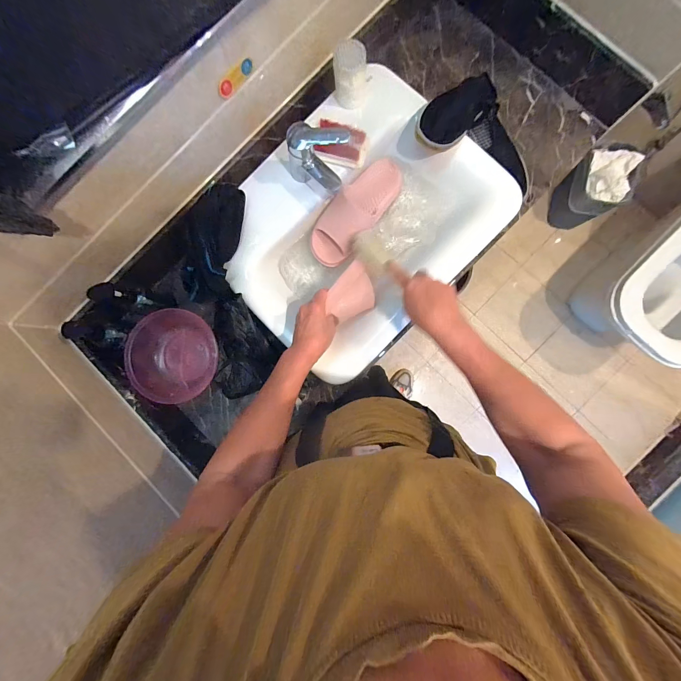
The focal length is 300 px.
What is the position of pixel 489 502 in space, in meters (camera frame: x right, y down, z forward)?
(0.112, 0.121, 0.222)

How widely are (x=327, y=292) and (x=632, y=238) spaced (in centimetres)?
121.1

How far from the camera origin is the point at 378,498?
0.726ft

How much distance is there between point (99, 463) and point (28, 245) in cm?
32.9

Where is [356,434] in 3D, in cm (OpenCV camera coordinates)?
(2.0, 11.6, 36.4)

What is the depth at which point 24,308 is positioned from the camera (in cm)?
48.5

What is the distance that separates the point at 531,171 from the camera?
2.018ft

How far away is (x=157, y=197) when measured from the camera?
511 mm

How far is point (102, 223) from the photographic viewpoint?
47.7 centimetres

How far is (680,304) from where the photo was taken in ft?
2.876

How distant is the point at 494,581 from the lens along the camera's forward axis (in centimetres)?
17.1

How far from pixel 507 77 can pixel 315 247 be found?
1.765 ft

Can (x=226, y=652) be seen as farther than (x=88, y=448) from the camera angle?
No

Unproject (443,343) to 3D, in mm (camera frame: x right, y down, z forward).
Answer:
(140, 4, 405)

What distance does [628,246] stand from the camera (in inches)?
41.48

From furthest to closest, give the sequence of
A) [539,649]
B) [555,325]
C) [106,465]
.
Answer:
[555,325], [106,465], [539,649]

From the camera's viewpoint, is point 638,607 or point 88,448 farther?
point 88,448

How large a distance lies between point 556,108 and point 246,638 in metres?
0.921

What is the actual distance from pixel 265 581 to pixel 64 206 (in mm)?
529

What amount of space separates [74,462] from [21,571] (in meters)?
0.139

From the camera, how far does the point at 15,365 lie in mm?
446

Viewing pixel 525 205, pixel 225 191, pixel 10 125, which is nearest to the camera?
pixel 10 125

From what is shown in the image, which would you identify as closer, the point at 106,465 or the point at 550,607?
the point at 550,607
